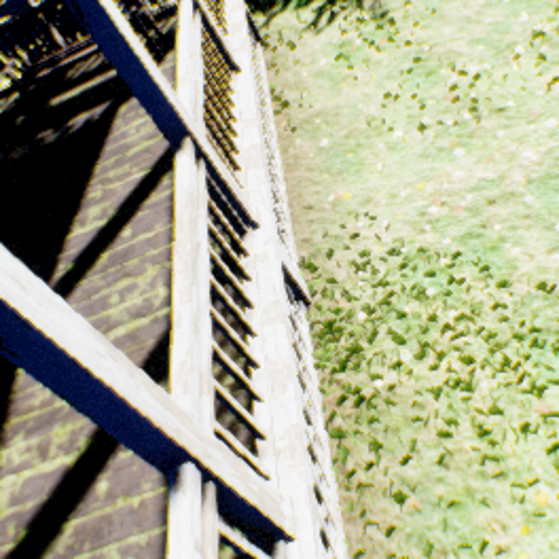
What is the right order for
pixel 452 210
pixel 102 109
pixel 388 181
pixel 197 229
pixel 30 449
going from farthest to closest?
pixel 102 109, pixel 388 181, pixel 452 210, pixel 30 449, pixel 197 229

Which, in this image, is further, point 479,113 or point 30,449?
point 479,113

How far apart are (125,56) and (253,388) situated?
2.24 m

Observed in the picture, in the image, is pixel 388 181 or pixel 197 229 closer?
pixel 197 229

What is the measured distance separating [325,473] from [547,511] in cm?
151

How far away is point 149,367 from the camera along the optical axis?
5152mm

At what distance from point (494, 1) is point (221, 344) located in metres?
5.68

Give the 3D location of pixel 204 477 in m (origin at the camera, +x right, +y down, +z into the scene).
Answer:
(-0.33, 0.89, 3.18)

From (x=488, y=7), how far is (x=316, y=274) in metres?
4.15

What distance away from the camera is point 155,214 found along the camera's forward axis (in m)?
6.35

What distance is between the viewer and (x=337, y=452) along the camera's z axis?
514 cm

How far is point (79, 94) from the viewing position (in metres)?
8.82

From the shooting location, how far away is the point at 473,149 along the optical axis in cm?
648

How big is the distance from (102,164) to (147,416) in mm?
5133

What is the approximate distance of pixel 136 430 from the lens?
285cm

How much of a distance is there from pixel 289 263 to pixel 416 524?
2.38 m

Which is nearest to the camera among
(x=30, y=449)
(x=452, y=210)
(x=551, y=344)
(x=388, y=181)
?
(x=551, y=344)

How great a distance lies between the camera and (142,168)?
6969 mm

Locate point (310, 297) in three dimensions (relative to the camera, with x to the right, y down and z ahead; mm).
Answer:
(300, 143, 6206)

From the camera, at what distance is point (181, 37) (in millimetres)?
5911

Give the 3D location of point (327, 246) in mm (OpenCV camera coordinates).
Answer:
(483, -340, 6560)

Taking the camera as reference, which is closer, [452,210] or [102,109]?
[452,210]

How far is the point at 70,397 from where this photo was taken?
264 cm
